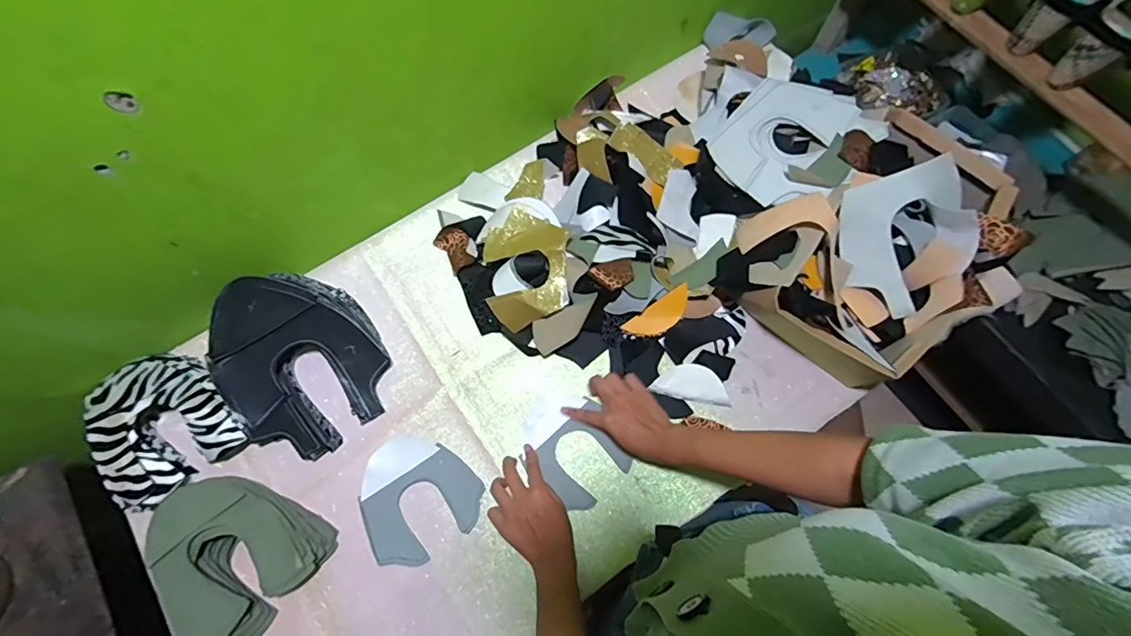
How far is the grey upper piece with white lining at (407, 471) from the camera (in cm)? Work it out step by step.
Endpoints: (419, 437), (419, 566)
Real size ≈ 16.7 cm
Size in pixels = 566 - 437 = 129 px
Focal length ≈ 480 px
Distance from the camera = focal length × real size / size in pixels = 480 × 16.7 / 129 = 62.1 cm
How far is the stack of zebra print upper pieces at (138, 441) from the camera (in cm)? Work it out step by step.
Endpoints: (95, 465), (216, 386)
Real size ≈ 19.0 cm
Size in pixels = √((216 - 95)² + (465 - 386)²) = 145 px
Distance from the camera = focal length × real size / size in pixels = 480 × 19.0 / 145 = 62.9 cm
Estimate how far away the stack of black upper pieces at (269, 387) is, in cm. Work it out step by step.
Endpoints: (302, 275), (302, 459)
Real size ≈ 24.5 cm
Size in pixels = 459 - 275 = 184 px
Distance from the camera = focal length × real size / size in pixels = 480 × 24.5 / 184 = 63.9 cm
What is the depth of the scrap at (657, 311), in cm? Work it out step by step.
Endpoints: (622, 332), (687, 286)
Real size ≈ 11.1 cm
Size in pixels = √((687 - 622)² + (332 - 286)²) = 80 px
Distance from the camera = focal length × real size / size in pixels = 480 × 11.1 / 80 = 66.6 cm
